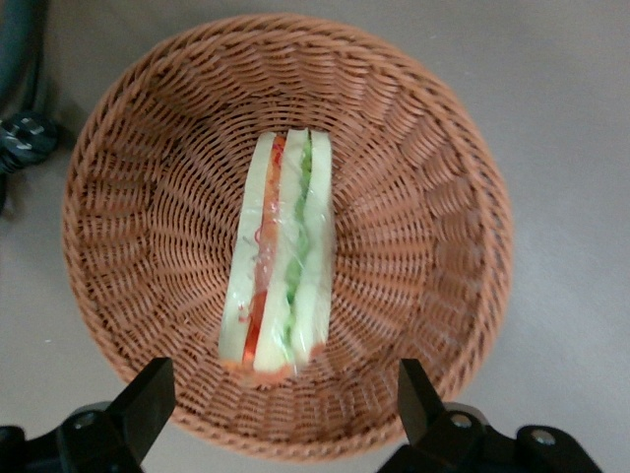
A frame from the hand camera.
How far off is the sandwich at (281, 272) from the hand's fingertips? [m] Number only. Answer: 0.051
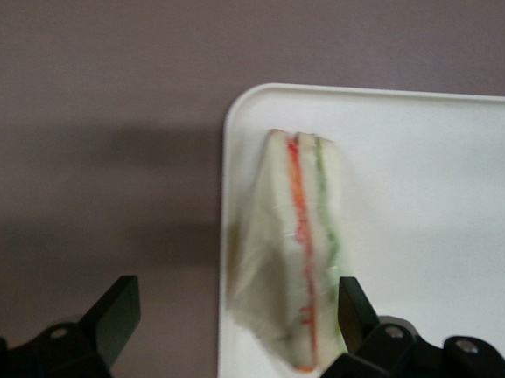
How far off is the sandwich at (292, 247) from the hand's fingertips? [m] Number only. Answer: 0.038
